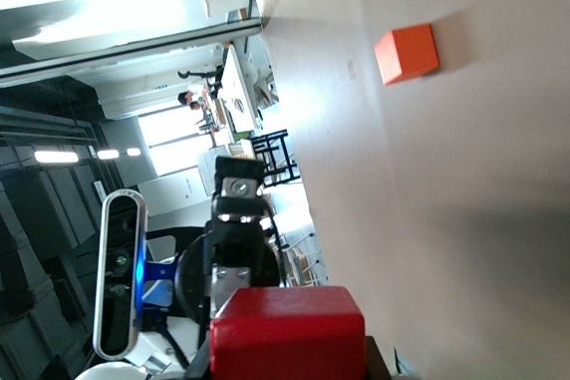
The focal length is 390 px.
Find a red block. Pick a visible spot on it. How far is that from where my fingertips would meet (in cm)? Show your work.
Where the fingertips would meet: pixel (296, 354), depth ≈ 16.4 cm
Red block: pixel (289, 346), depth ≈ 12.9 cm
Forward = object depth − fingertip depth = 12.9 − 16.4 = -3.5 cm
Right of the fingertips ≈ 0.0 cm
Down from the fingertips ≈ -1.5 cm
Distance = √(forward² + right² + down²) = √((-3.5)² + 0.0² + (-1.5)²) = 3.8 cm
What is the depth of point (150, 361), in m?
0.346
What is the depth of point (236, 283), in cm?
24.4
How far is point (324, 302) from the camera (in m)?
0.149
